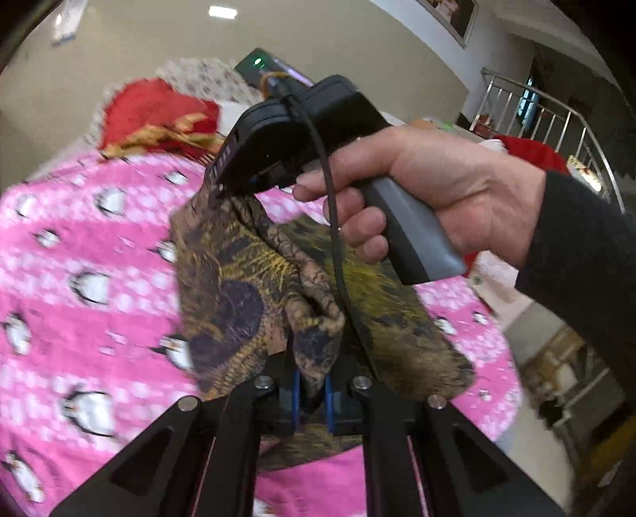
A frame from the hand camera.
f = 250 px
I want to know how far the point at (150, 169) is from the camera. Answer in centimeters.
I'd estimate 30.9 cm.
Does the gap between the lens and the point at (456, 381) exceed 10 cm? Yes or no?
yes
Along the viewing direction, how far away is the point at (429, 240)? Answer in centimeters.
Estimated at 11.1 cm.
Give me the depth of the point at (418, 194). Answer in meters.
Close to 0.115 m.
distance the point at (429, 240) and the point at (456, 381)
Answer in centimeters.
They're about 22.8 cm apart.
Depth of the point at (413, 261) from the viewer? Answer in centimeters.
It's 11.7 cm away.
